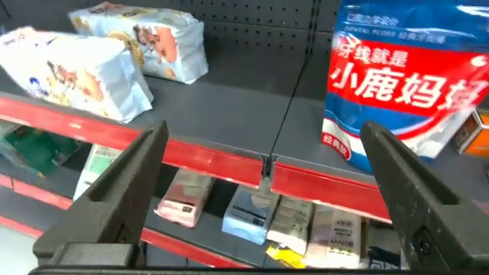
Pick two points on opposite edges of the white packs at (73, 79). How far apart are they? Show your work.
Real size ≈ 11.0 cm
Opposite edges: (66, 106), (86, 36)
Size in pixels = √((86 - 66)² + (106 - 36)²) = 73 px
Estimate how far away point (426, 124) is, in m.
0.249
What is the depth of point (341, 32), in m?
0.245
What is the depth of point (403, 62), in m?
0.239
